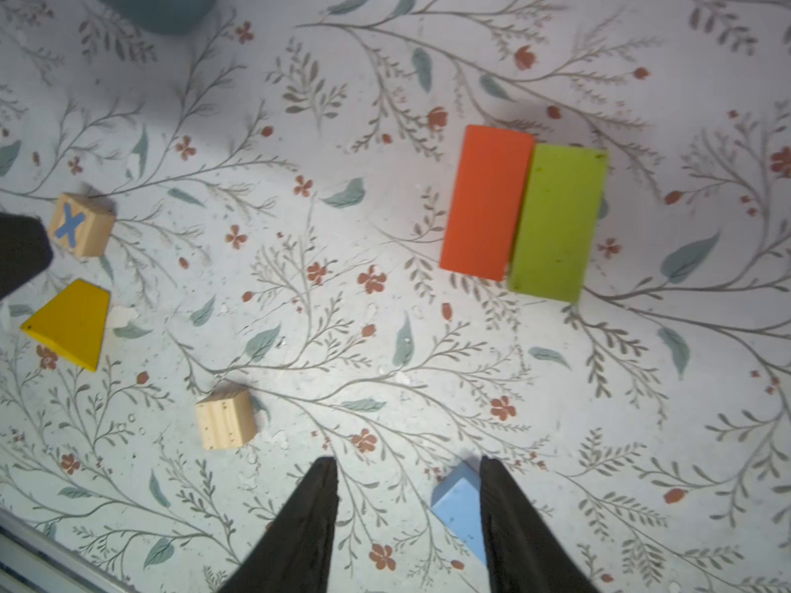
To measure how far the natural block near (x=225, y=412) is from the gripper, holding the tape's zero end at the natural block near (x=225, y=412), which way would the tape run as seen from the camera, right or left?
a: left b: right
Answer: b
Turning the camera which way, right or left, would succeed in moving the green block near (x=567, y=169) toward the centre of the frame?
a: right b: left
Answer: a
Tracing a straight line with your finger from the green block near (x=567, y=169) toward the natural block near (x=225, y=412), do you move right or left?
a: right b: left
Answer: b
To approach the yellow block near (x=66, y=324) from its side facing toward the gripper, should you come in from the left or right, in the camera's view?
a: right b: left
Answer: a
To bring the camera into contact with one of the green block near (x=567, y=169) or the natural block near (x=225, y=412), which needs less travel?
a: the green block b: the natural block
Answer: a
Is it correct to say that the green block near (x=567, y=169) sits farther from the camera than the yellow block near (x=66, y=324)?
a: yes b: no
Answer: b
